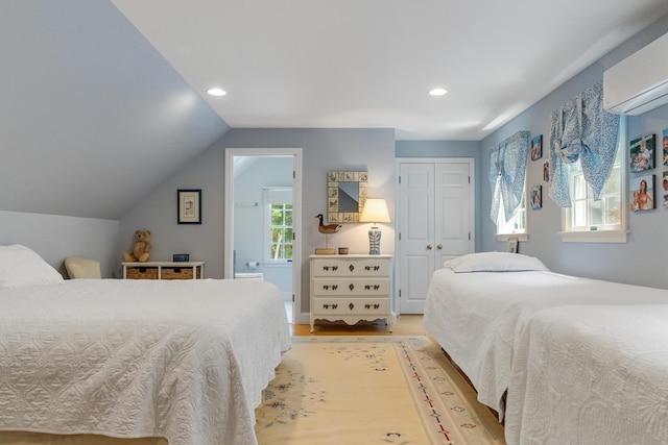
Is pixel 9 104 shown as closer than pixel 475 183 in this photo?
Yes

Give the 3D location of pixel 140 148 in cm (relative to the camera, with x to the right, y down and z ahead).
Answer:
(-176, -68, 379)

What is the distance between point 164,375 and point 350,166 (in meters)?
3.62

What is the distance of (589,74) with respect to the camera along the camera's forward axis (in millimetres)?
3039

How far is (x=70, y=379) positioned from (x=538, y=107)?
13.3ft

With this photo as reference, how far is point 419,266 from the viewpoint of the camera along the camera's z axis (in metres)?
5.45

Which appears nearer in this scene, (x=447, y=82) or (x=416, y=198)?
(x=447, y=82)

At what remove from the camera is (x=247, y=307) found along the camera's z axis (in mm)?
2102

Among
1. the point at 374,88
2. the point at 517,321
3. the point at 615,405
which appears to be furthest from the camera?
the point at 374,88

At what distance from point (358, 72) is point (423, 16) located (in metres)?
0.89

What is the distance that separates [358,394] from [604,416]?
1656mm

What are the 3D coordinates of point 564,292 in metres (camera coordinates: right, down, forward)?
(1.22, 0.37, 2.21)

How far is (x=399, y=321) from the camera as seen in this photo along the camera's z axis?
16.4 feet

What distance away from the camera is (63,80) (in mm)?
2467

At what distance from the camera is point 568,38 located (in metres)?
2.60

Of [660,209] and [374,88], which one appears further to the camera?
[374,88]

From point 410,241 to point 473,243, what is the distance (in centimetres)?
82

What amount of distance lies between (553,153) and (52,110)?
3651 mm

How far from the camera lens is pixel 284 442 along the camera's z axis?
2041 millimetres

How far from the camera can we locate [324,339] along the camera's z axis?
13.3ft

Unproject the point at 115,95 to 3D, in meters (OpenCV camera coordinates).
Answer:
(-1.54, -0.90, 2.92)

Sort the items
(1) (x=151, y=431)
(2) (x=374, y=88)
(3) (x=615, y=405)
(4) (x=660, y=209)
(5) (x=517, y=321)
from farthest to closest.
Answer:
(2) (x=374, y=88) > (4) (x=660, y=209) > (5) (x=517, y=321) > (1) (x=151, y=431) > (3) (x=615, y=405)

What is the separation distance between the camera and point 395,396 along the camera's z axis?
104 inches
